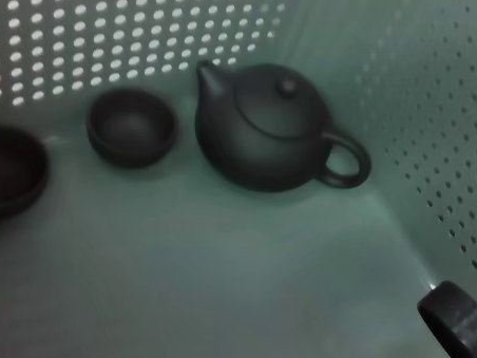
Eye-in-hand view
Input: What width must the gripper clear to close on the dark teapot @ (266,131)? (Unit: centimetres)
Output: 8.2 cm
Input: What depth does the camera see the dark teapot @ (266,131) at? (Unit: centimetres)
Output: 34.8 cm
